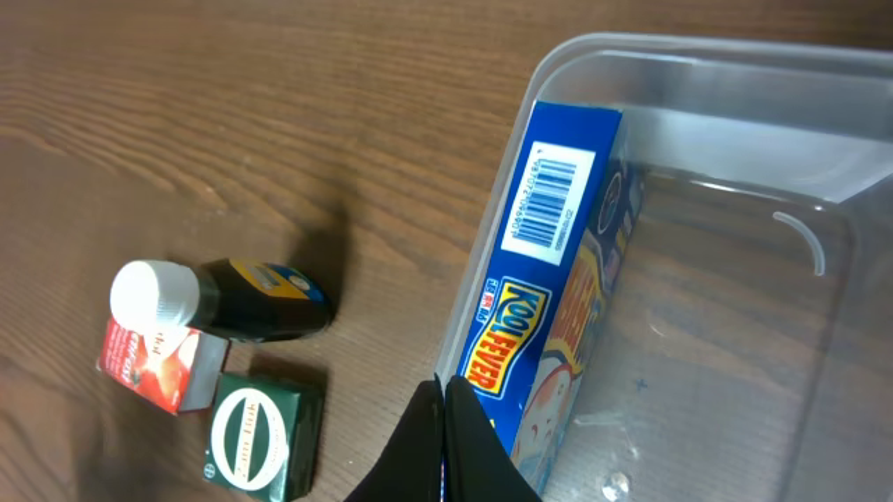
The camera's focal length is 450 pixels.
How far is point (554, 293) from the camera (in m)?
0.126
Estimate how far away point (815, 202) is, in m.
0.192
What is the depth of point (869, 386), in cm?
17.8
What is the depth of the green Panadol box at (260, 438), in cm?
27.4
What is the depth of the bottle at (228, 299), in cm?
22.2
